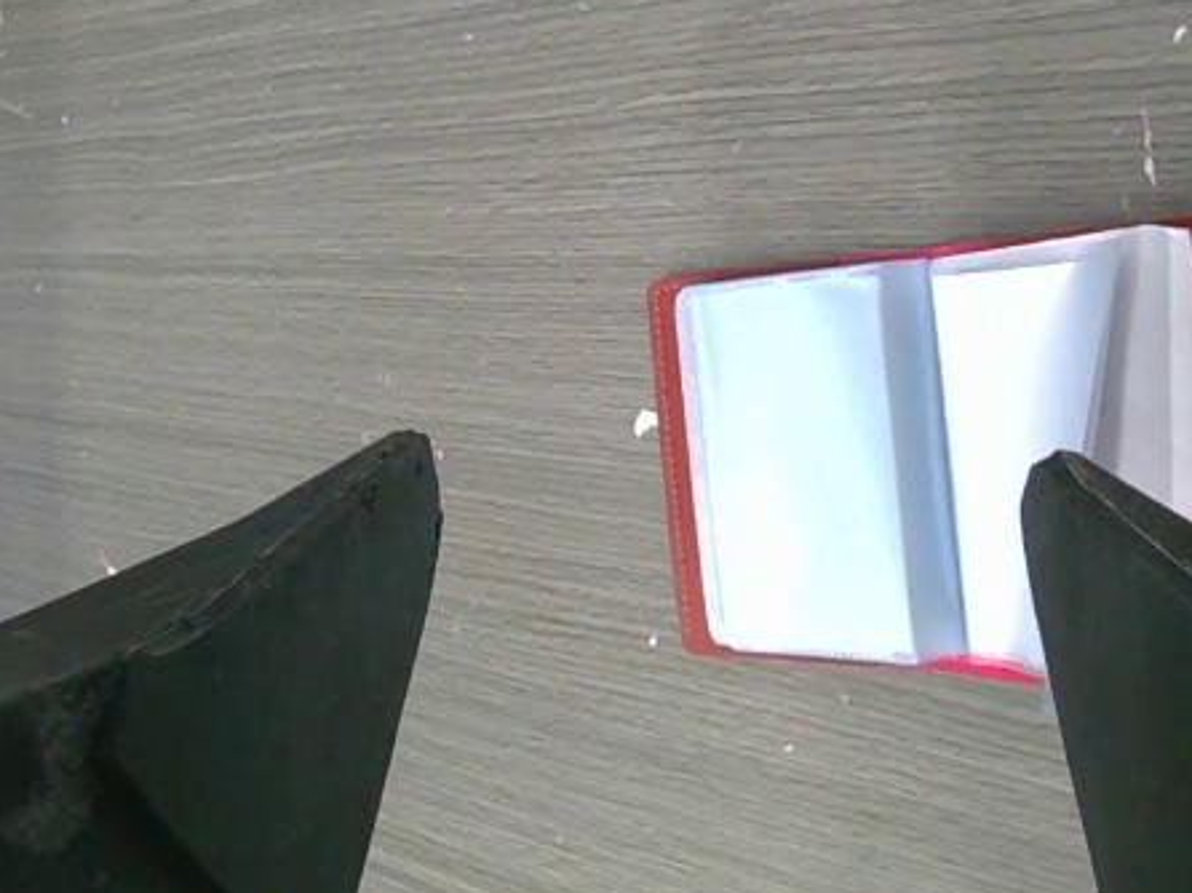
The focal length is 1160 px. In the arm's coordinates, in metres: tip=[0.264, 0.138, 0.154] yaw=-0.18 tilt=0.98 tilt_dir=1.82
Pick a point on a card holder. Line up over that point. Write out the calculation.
Card holder: pixel (950, 450)
Spot straight below the gripper: (1028, 405)
Offset right in the picture ≈ -0.022 m
Offset up in the picture ≈ -0.012 m
Picture right, in the arm's axes = (cos(yaw), sin(yaw)) = (cos(-0.18), sin(-0.18)) = (0.984, -0.179)
Picture up, in the arm's axes = (-sin(yaw), cos(yaw)) = (0.179, 0.984)
Move = offset right × picture right + offset up × picture up = -0.022 × (0.984, -0.179) + (-0.012) × (0.179, 0.984) = (-0.024, -0.008) m
Target = tip + move = (0.264, 0.138) + (-0.024, -0.008) = (0.240, 0.130) m
Distance to move = √((-0.024)² + (-0.008)²) = 0.025 m
Lined up to begin with (within 0.02 m)? 0.025 ≥ 0.02, so no
